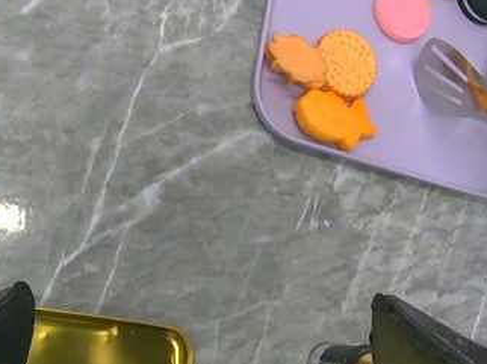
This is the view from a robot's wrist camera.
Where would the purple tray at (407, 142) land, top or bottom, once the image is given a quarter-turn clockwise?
bottom

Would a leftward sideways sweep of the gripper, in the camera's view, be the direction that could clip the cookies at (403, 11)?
no

